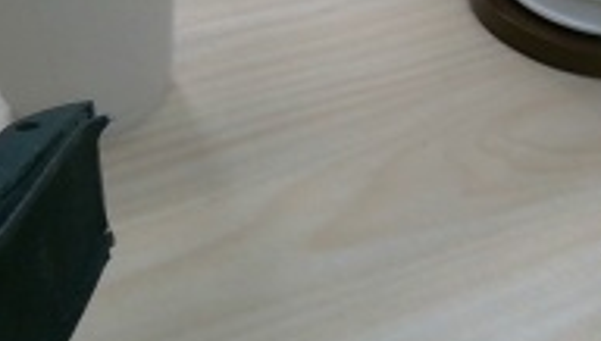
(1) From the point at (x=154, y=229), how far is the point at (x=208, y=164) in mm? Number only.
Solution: 31
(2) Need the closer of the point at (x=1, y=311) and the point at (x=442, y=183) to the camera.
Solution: point at (x=1, y=311)
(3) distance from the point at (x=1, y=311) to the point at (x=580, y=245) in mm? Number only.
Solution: 184
